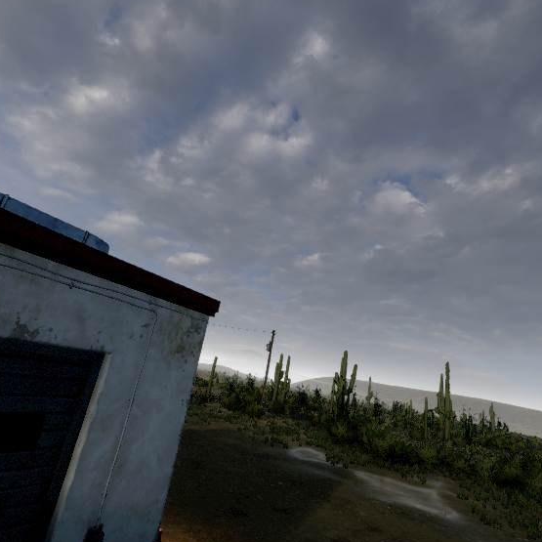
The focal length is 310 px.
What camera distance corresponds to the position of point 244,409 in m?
29.7

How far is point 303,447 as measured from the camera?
1971cm

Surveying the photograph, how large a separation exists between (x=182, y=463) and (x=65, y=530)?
9.39m

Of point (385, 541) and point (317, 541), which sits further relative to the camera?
point (385, 541)

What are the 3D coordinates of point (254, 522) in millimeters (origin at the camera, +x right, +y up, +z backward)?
(-419, -6383, -7823)

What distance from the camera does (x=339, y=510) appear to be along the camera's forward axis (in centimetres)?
1001

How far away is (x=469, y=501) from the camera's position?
47.7ft

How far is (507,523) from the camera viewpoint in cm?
1212

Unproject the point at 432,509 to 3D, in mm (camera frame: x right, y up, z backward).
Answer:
(6305, -9356, -12138)

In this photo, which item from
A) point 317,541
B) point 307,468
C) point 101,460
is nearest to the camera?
point 101,460

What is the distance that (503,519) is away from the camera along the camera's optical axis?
12.7 metres

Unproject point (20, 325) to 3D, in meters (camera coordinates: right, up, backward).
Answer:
(-2.32, -0.52, -2.90)

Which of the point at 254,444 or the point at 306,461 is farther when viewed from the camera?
the point at 254,444

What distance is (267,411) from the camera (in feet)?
115

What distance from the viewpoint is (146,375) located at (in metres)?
3.96

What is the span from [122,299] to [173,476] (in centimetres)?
886

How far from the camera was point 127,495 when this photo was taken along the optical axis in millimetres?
3692

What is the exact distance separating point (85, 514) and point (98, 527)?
8.9 inches

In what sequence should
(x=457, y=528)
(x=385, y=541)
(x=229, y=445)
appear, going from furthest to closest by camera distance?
(x=229, y=445) → (x=457, y=528) → (x=385, y=541)

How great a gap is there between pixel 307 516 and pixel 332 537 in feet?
4.02

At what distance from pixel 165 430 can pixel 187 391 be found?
0.55 m

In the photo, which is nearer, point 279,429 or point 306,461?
point 306,461

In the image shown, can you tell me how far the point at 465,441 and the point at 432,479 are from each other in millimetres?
25702
